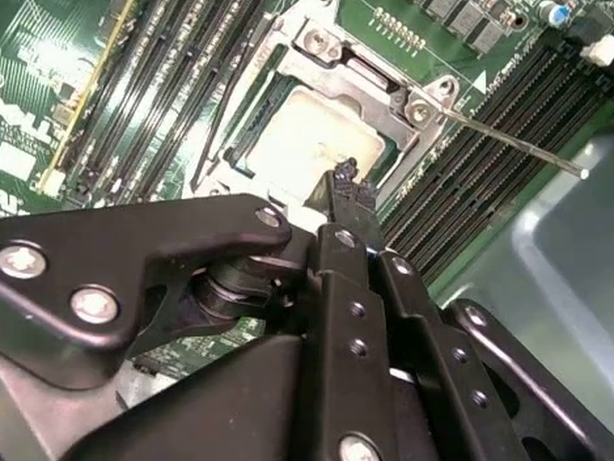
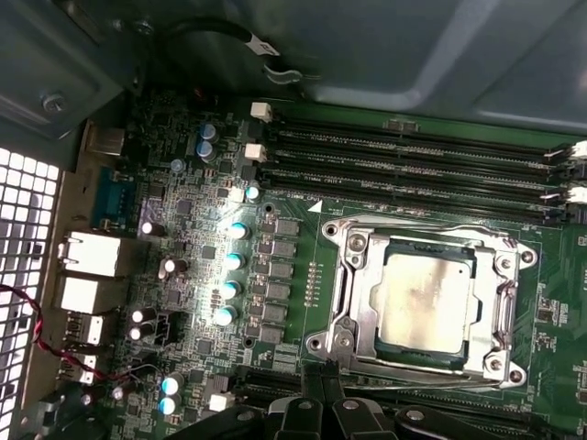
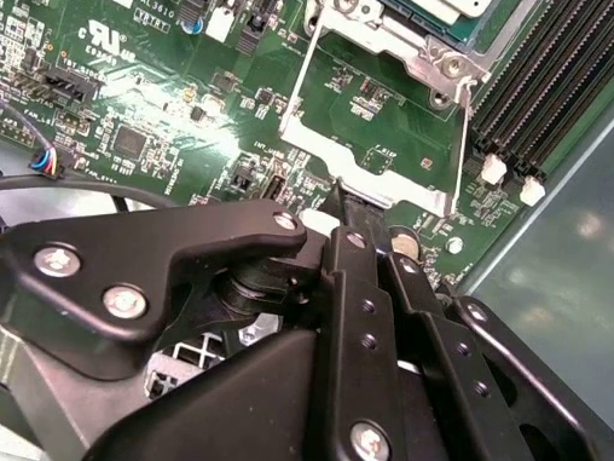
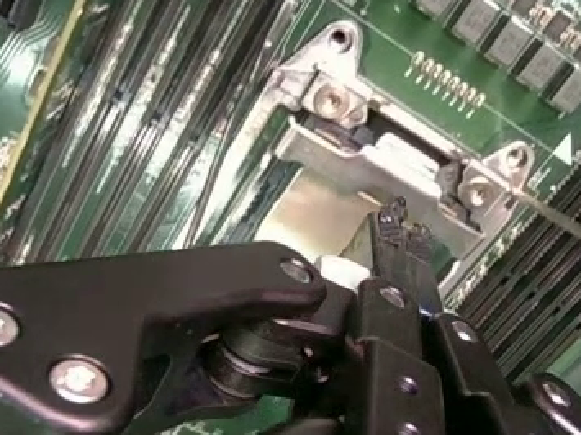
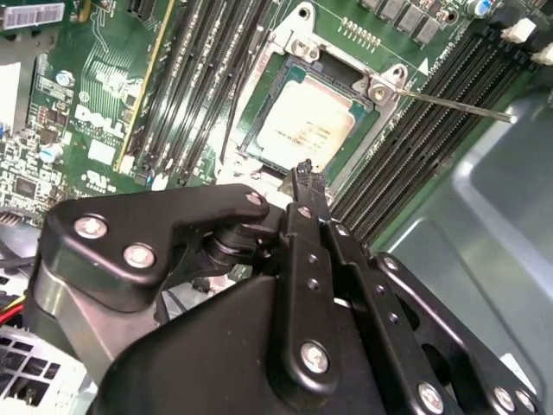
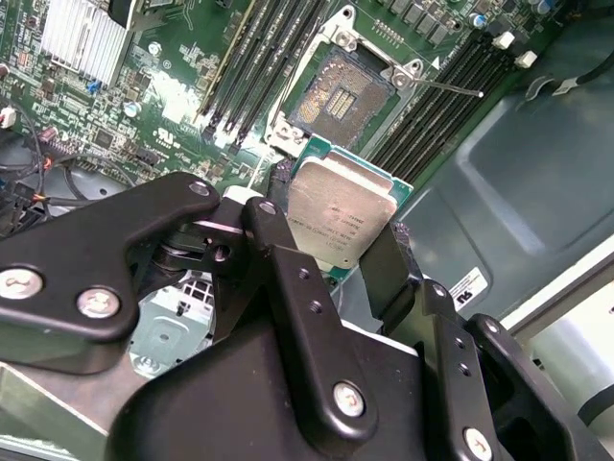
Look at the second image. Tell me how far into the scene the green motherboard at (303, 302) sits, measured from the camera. Looks like 177 millimetres.
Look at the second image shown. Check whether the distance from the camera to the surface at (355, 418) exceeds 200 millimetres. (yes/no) No
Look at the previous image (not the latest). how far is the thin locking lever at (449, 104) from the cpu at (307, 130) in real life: Close to 69 millimetres.
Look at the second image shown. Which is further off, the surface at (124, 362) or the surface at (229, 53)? the surface at (124, 362)
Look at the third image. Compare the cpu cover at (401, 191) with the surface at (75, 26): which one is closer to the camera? the surface at (75, 26)
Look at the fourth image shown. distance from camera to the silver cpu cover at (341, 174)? Estimated at 161 millimetres.
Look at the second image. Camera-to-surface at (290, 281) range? About 178 millimetres.
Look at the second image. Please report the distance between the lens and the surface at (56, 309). It's roughly 158 millimetres from the lens.
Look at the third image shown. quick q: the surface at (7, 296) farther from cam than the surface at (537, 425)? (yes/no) No
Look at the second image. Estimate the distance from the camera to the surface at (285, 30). 137 millimetres, roughly.
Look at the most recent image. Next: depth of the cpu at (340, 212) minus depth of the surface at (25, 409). 91 millimetres farther.
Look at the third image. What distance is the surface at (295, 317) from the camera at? 118 millimetres or so.
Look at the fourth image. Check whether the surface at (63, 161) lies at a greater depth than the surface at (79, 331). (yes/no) Yes
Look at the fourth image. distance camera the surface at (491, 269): 186 millimetres from the camera.
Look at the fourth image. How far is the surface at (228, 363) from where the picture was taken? Roughly 110 millimetres.
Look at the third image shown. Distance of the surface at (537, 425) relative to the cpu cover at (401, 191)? That's roughly 112 millimetres.
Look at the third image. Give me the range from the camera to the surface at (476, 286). 223 millimetres or so.
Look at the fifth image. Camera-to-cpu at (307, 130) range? About 180 millimetres from the camera.
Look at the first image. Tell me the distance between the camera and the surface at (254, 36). Approximately 179 millimetres.
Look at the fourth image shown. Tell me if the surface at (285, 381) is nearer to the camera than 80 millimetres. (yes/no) No
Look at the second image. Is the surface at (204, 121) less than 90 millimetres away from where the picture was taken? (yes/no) No
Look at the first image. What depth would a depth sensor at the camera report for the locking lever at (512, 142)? It's about 153 millimetres away.
